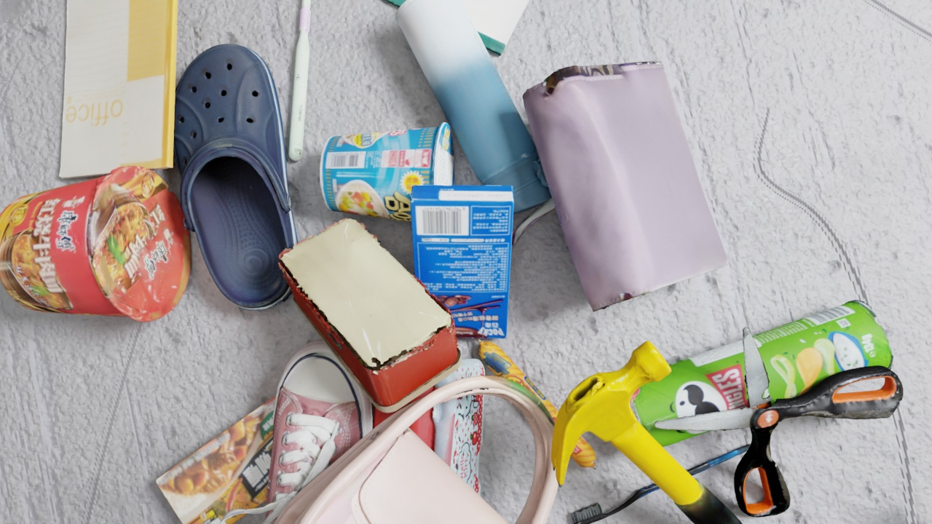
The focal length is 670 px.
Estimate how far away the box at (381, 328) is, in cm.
56.6
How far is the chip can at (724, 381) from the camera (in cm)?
60.7
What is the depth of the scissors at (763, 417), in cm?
57.3
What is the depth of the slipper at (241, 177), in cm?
61.4
